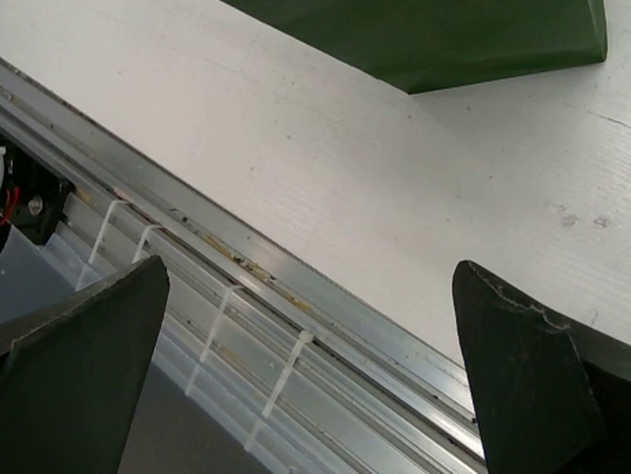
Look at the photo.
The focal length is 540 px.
Query: From the camera, how far is the point at <377, 22>? Round it. Tell me briefly.
Result: The depth is 21 centimeters.
Query: Give the depth of the point at <447, 26> relative to the camera. Round it. Tell me briefly.
Result: About 22 centimeters from the camera.
Query: Give me the depth of the point at <504, 187>. Round it. Tell me briefly.
Result: Its depth is about 30 centimeters.
Query: Can you tell how far the point at <470, 366> is from the camera? Round it. Tell me briefly.
Result: Approximately 13 centimeters.
Query: Distance of the point at <329, 342> from the lens? Round it. Tell me briefly.
Result: 35 centimeters, roughly.
Query: Find the distance between the point at <624, 350> and the camera. Round it. Tell me briefly.
Result: Approximately 8 centimeters.
Query: Guess how far the point at <515, 86> is from the lens. Round it. Tell me briefly.
Result: Close to 29 centimeters.
